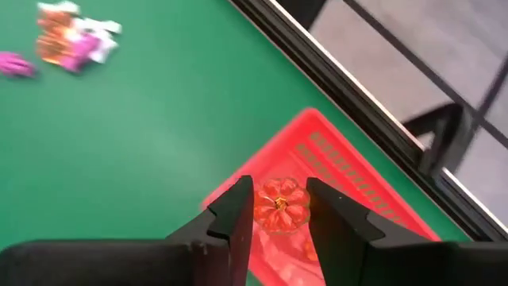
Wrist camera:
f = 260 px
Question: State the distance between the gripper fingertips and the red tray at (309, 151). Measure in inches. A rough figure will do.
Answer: 5

